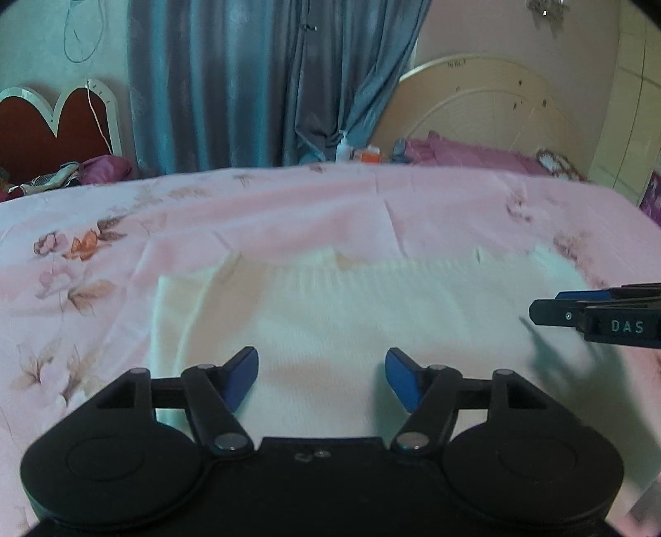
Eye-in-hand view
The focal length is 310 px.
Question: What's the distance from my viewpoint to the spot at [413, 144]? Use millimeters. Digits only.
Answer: 1431

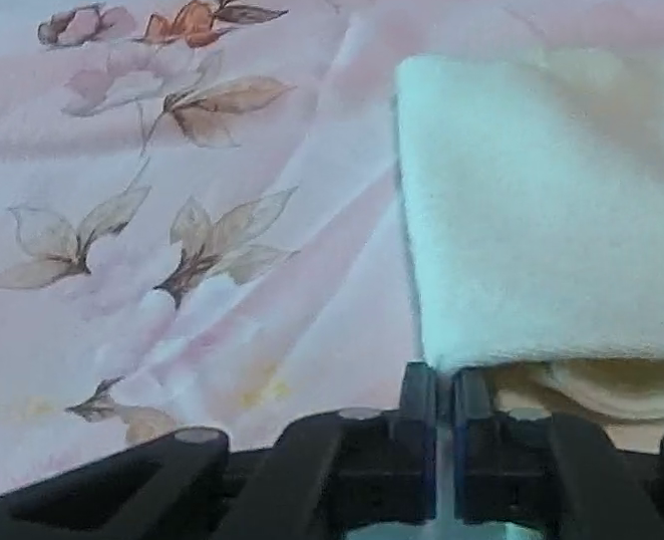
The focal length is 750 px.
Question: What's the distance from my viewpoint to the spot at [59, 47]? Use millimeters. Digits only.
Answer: 338

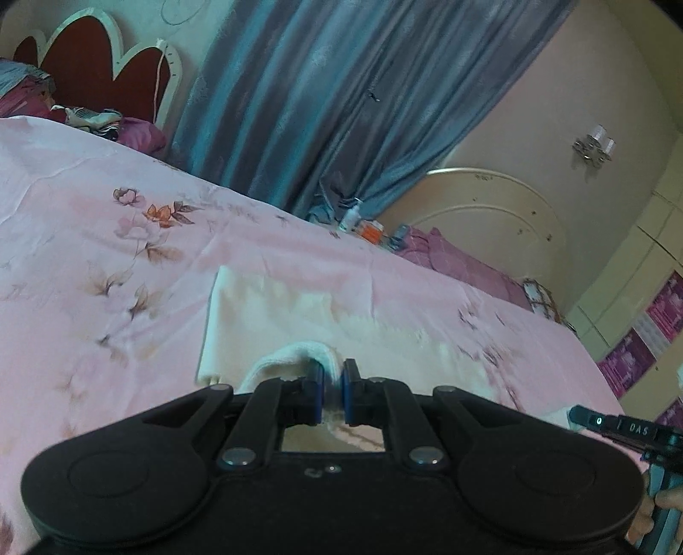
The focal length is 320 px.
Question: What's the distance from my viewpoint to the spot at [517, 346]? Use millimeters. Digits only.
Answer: 602

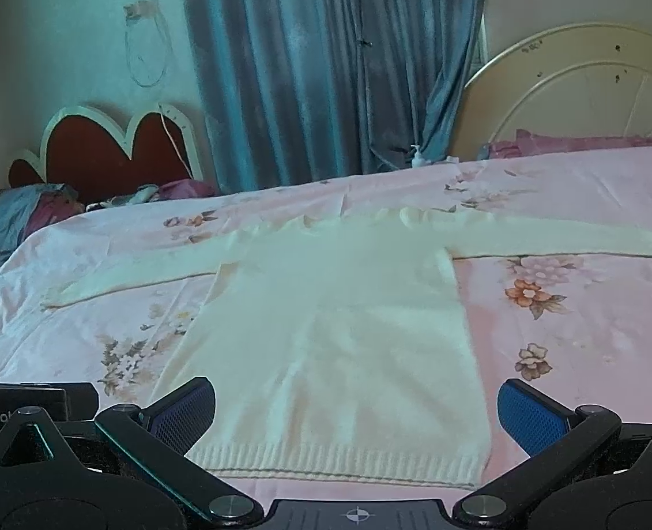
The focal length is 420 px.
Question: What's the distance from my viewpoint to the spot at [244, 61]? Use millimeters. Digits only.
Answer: 1802

